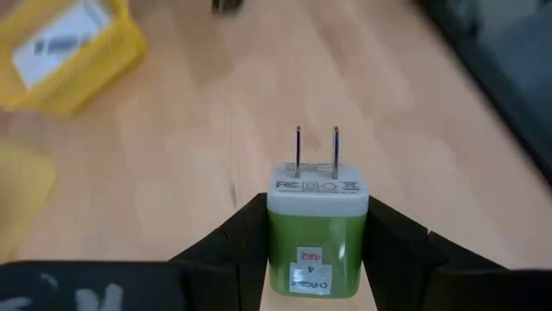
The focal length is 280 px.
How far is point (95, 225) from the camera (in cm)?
27.4
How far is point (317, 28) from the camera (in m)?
0.288
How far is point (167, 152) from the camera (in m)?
0.281
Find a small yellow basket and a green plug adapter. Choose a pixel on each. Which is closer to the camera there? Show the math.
Small yellow basket: at (108, 56), depth: about 29.3 cm
Green plug adapter: at (316, 199), depth: about 8.0 cm
Comparison: 8.0 < 29.3
Closer to the camera: green plug adapter
